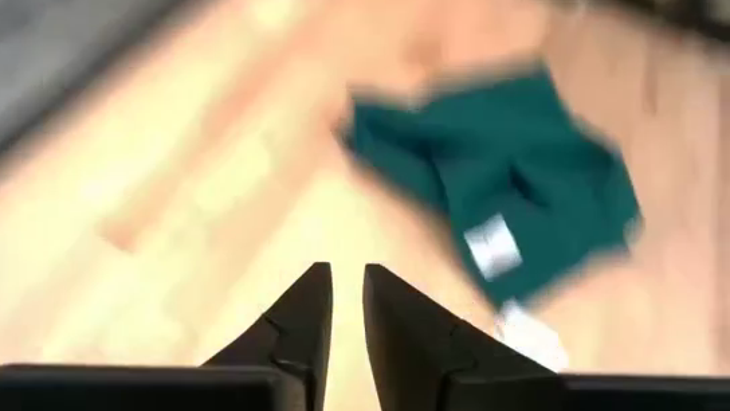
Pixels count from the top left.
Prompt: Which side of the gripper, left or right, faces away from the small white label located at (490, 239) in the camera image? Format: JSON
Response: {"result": "left"}

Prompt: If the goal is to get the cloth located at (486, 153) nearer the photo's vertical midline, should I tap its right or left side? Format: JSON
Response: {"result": "right"}

